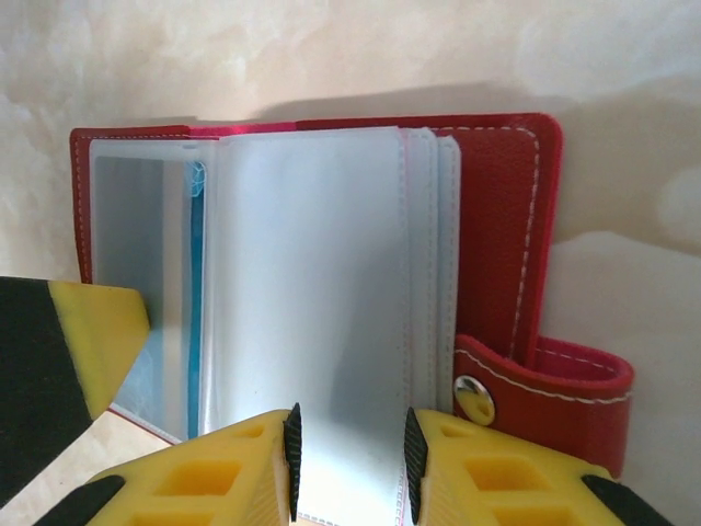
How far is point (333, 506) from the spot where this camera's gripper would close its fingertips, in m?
0.031

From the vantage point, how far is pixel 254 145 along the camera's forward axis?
0.104 meters

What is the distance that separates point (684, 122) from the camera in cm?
6.9

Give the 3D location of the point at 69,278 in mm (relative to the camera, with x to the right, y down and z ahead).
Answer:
(-120, 5, 182)

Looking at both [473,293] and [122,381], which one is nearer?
[473,293]

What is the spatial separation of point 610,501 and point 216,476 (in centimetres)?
5.9

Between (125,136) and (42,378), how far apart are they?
8.2 cm

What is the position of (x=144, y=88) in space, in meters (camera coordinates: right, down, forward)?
(-0.069, -0.060, 0.142)

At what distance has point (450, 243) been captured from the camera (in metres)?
0.086

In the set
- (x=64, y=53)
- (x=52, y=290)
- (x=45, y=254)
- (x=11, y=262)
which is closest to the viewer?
(x=52, y=290)

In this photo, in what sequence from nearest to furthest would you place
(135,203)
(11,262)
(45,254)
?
(135,203), (45,254), (11,262)

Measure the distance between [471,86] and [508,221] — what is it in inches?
1.12

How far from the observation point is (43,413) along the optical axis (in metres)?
0.097

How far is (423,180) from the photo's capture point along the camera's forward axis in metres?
0.085

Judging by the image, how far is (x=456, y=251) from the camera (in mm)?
86

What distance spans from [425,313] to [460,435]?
0.024 meters

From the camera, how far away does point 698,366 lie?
0.234ft

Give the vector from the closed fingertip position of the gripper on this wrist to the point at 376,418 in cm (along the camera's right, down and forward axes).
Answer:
(0.5, -0.1, 0.5)

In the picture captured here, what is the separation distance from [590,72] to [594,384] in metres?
0.054

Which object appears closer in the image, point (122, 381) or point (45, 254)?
point (122, 381)

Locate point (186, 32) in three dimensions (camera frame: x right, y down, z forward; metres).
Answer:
(-0.049, -0.071, 0.128)

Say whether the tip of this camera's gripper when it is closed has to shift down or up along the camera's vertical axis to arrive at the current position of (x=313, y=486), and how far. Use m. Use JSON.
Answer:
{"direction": "down", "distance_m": 0.022}

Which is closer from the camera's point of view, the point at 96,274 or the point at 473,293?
the point at 473,293

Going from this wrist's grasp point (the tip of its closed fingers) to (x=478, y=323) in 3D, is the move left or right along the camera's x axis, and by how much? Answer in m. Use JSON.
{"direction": "right", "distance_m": 0.026}

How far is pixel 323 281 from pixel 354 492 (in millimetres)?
53

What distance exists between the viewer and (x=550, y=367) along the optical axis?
0.272 feet

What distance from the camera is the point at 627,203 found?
0.244 feet
